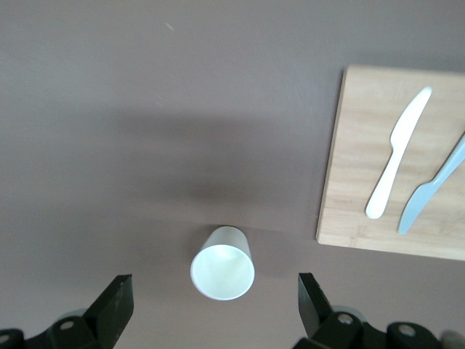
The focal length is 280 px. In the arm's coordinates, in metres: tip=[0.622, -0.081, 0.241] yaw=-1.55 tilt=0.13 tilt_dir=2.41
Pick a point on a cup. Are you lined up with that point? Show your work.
Cup: at (222, 263)
Where the gripper would land: (239, 182)
Offset right in the picture ≈ -0.022 m
Offset up in the picture ≈ -0.109 m
Picture right, in the arm's axes = (cos(yaw), sin(yaw)) = (cos(-1.55), sin(-1.55)) = (0.021, -1.000)
Picture up, in the arm's axes = (-sin(yaw), cos(yaw)) = (1.000, 0.021)
Move = offset right × picture right + offset up × picture up = -0.022 × (0.021, -1.000) + (-0.109) × (1.000, 0.021) = (-0.109, 0.020) m
New position = tip + move = (0.622, -0.081) + (-0.109, 0.020) = (0.513, -0.061) m
Length of the move = √((-0.109)² + 0.020²) = 0.111 m
Lined up (within 0.02 m)? 0.111 ≥ 0.02, so no
